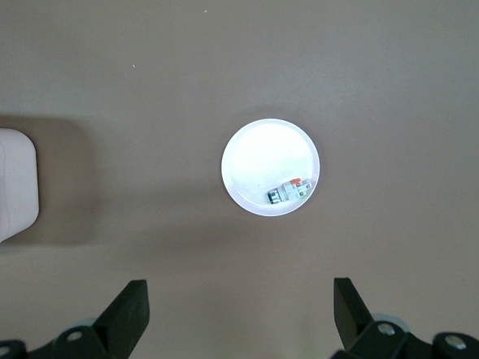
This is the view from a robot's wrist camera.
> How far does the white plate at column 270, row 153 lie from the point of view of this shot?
0.597 m
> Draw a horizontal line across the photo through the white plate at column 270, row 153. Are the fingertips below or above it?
below
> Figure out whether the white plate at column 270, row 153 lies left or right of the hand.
right
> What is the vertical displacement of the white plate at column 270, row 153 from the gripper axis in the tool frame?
up by 0.041 m
